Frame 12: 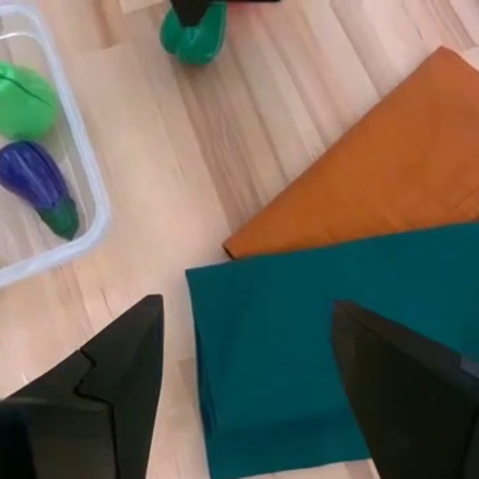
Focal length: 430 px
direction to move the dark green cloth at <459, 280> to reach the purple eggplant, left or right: left
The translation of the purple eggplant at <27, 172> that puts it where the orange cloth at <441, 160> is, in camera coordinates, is 11.1 in right, 0.5 in up and 1.2 in forward.
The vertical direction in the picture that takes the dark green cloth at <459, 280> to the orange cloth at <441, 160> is up.
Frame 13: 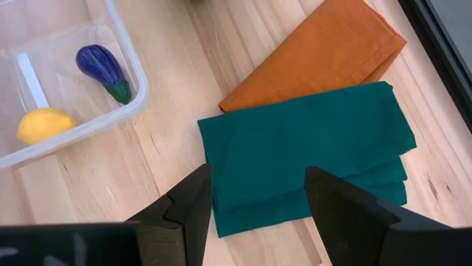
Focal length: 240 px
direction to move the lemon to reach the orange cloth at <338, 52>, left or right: right
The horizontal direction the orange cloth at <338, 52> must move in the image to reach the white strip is left.
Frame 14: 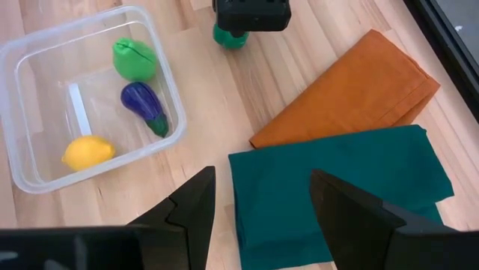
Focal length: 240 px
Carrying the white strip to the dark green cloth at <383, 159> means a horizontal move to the right in the frame.
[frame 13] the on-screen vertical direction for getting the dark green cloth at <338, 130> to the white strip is up
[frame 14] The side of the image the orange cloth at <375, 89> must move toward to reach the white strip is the left.
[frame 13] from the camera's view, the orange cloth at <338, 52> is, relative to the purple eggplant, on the right.
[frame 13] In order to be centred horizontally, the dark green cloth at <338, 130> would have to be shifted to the left.
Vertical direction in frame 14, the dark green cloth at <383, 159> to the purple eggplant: up.
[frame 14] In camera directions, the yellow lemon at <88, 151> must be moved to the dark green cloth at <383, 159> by 12.9 in right, 0.5 in down and 0.9 in forward.
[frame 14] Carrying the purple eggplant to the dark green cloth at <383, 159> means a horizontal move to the right in the frame.
